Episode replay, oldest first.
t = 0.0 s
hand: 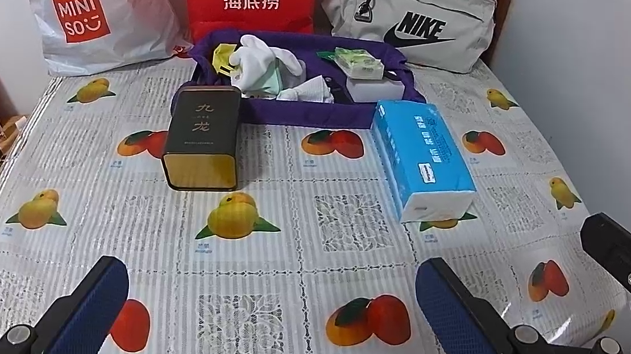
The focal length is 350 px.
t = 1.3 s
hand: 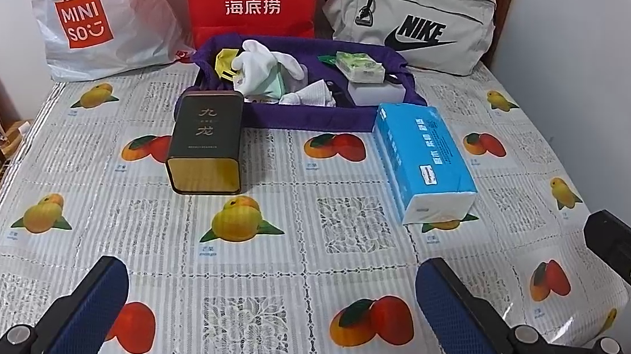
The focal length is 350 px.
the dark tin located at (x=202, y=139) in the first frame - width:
7.8 centimeters
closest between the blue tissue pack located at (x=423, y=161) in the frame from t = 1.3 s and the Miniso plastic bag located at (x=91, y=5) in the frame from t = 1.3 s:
The blue tissue pack
